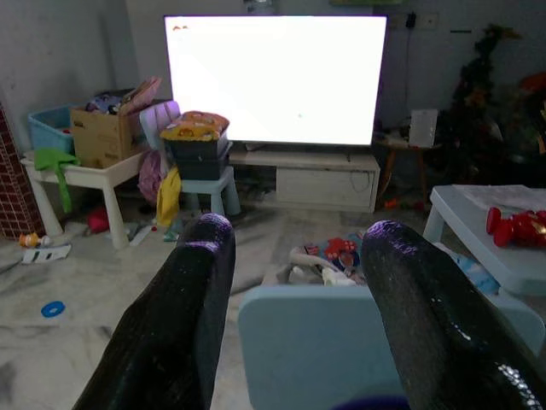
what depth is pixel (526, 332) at 0.402 m
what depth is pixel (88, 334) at 1.160 m
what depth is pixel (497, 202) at 1.036 m
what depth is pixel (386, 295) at 0.078 m
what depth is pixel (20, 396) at 0.961 m
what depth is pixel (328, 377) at 0.439 m
